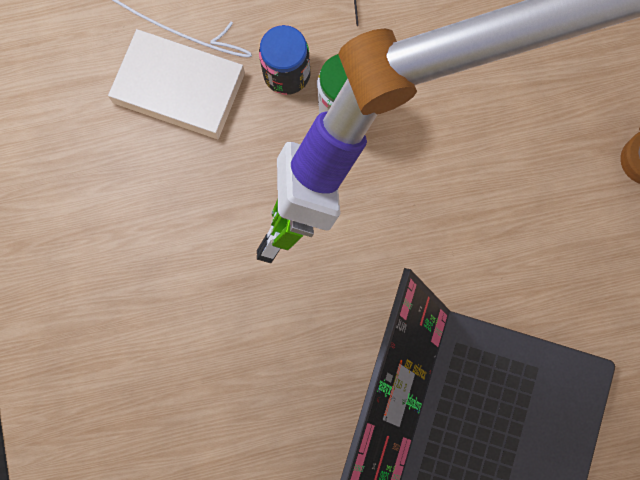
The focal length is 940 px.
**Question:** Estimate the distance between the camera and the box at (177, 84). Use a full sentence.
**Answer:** The box at (177, 84) lies at roughly 1.29 meters from the camera.

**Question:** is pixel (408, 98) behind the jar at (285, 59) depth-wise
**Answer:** no

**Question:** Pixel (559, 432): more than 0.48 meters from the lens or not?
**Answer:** yes

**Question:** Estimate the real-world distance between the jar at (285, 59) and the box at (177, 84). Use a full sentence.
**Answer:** The real-world distance between the jar at (285, 59) and the box at (177, 84) is approximately 0.16 meters.

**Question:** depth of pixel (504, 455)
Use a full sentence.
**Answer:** Seen from the camera, pixel (504, 455) lies at a depth of 1.19 meters.

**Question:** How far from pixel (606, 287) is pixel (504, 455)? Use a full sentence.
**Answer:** As the crow flies, pixel (504, 455) to pixel (606, 287) is 0.26 meters.

